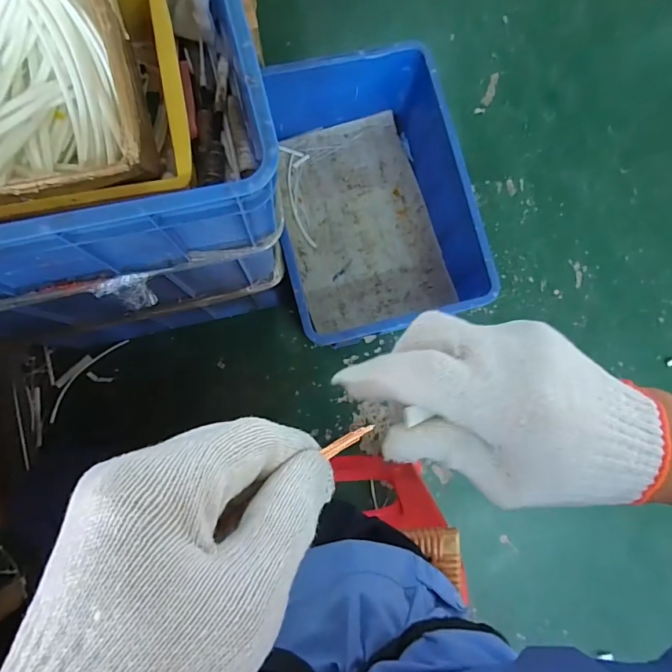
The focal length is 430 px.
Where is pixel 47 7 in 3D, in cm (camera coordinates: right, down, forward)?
(-30.6, -34.8, 45.6)

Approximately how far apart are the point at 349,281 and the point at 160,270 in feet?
1.99

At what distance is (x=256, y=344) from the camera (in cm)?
110.5

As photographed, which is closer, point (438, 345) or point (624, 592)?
point (438, 345)

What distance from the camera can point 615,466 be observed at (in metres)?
0.20

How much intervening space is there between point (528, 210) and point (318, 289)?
654 millimetres

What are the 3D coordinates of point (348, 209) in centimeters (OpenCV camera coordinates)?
(3.4, -34.0, 115.9)

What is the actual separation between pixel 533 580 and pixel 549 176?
1.12 metres

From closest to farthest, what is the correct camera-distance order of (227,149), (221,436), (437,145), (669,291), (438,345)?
(221,436) → (438,345) → (227,149) → (437,145) → (669,291)

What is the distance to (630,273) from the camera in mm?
1252

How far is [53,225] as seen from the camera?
0.42 m

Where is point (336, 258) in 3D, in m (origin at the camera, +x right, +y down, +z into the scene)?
(0.002, -0.205, 1.143)

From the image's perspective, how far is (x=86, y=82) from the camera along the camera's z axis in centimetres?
48.0

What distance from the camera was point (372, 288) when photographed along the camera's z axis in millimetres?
1136

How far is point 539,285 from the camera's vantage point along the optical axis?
1210 mm

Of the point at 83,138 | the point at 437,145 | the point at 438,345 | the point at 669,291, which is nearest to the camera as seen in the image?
the point at 438,345

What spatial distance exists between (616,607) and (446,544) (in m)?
0.88

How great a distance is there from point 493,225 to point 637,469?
3.719 feet

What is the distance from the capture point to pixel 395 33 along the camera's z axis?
4.139ft

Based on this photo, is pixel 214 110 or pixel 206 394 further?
pixel 206 394

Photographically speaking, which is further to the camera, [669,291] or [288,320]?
[669,291]

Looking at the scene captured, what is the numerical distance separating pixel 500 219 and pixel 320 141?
0.55m

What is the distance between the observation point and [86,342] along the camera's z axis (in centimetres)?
105.2
